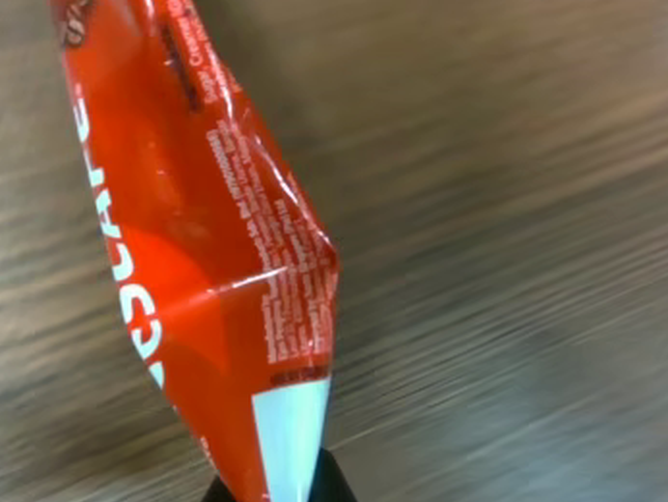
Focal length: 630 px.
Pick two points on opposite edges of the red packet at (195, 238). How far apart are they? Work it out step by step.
True span ≈ 2.8 cm
Edge pixels: (110, 260), (309, 210)
Apparent span = √((309 - 110)² + (260 - 210)²) = 205 px
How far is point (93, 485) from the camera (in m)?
0.106
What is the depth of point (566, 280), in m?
0.133
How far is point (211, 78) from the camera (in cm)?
8.0
